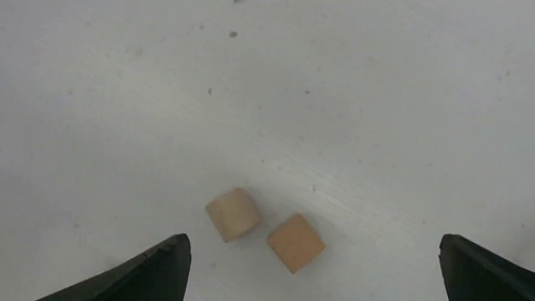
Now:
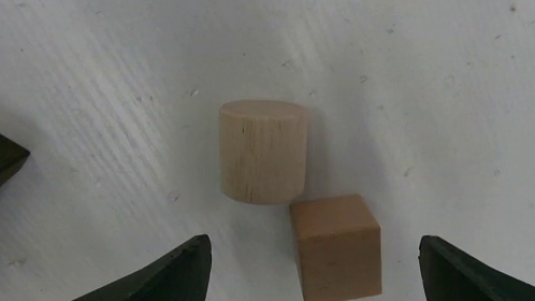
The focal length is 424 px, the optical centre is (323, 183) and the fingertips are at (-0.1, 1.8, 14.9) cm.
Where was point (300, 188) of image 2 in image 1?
[256, 220]
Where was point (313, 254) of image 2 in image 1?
[278, 243]
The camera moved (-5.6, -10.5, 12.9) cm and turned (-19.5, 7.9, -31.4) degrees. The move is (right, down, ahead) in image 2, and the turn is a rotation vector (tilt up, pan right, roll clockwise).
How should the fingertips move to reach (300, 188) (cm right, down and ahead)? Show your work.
Same point in image 1: (256, 220)
Lens distortion: small
Corrected for the turn = (256, 220) rotated by (19.5, -7.9, 31.4) degrees = (223, 18)
Parallax in y = 18 − 188 = -170 px
Pixels from centre = 18 − 183 = -165 px
Depth = (focal length × move down − pixels from centre × move ahead) / parallax = (424 × (-10.5) − (-165) × 12.9) / (-170) = (-4452 − (-2128.5)) / (-170) = -2323.5 / (-170) = 13.7 cm
Right of the camera = (x − centre x) × depth / focal length = (300 − 323) × 13.7 / 424 = -0.7 cm
Down from the camera = (y − centre y) × depth / focal length = (188 − 183) × 13.7 / 424 = 0.2 cm
From the fingertips = (right, down, depth) − fingertips = (-0.7, 0.2, 13.7) − (-0.1, 1.8, 14.9) = (-0.6, -1.6, -1.2) cm
Between the fingers? no
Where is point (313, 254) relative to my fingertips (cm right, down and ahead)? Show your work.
Same point in image 1: (278, 243)
Lens distortion: small
Corrected for the turn = (278, 243) rotated by (19.5, -7.9, 31.4) degrees = (232, 53)
Parallax in y = 53 − 254 = -201 px
Pixels from centre = 53 − 183 = -130 px
Depth = (focal length × move down − pixels from centre × move ahead) / parallax = (424 × (-10.5) − (-130) × 12.9) / (-201) = (-4452 − (-1677)) / (-201) = -2775 / (-201) = 13.8 cm
Right of the camera = (x − centre x) × depth / focal length = (313 − 323) × 13.8 / 424 = -0.3 cm
Down from the camera = (y − centre y) × depth / focal length = (254 − 183) × 13.8 / 424 = 2.3 cm
From the fingertips = (right, down, depth) − fingertips = (-0.3, 2.3, 13.8) − (-0.1, 1.8, 14.9) = (-0.2, 0.5, -1.1) cm
Between the fingers? yes
